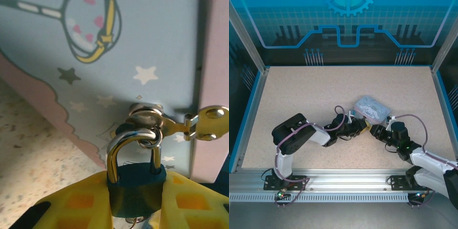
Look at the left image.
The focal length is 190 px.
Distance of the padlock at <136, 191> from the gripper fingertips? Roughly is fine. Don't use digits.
Twenty-two millimetres.
